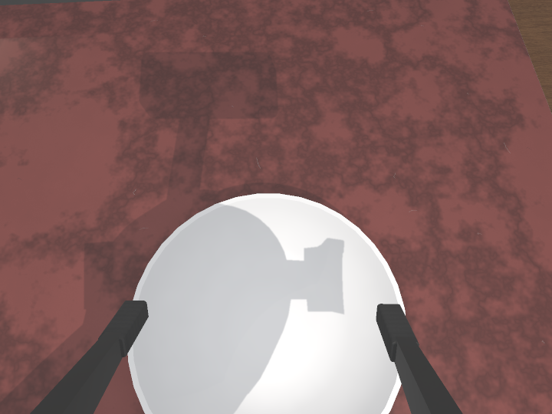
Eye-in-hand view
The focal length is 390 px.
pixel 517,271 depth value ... 263 mm
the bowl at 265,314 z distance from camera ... 247 mm
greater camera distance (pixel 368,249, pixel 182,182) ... Pixel 182,182
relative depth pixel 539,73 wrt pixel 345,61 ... 1047 mm
